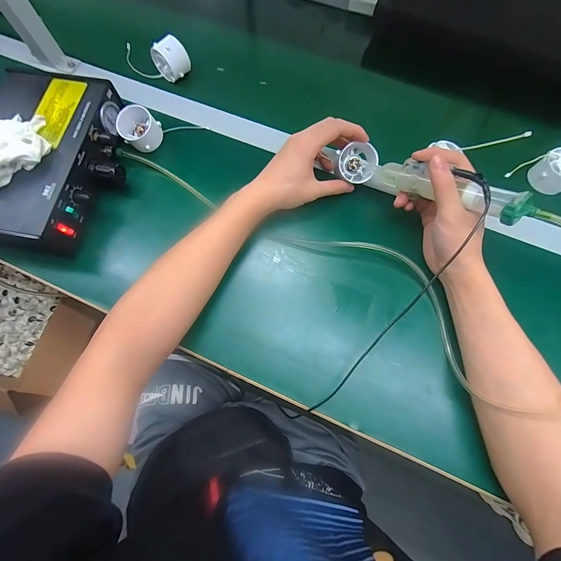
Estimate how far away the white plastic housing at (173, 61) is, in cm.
47.8
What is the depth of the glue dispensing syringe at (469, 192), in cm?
31.8
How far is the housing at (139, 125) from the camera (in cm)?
43.3
